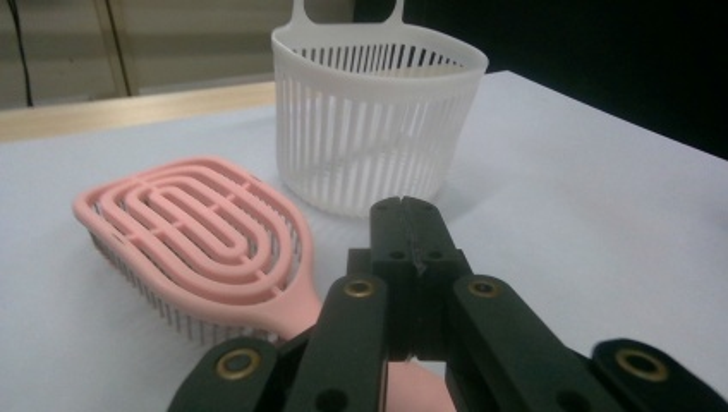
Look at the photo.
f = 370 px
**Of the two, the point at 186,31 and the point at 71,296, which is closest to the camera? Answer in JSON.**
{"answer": "point at 71,296"}

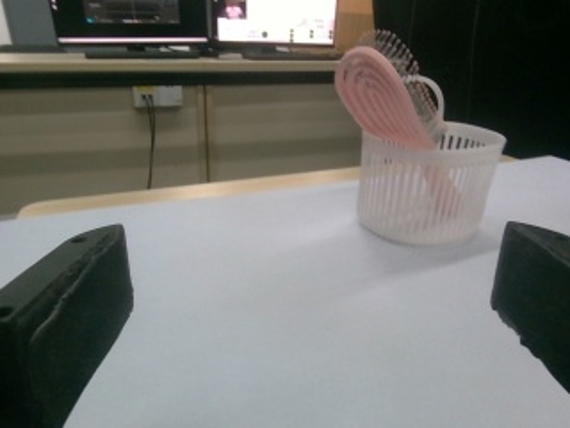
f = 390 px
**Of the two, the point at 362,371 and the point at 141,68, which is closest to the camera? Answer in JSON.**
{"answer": "point at 362,371"}

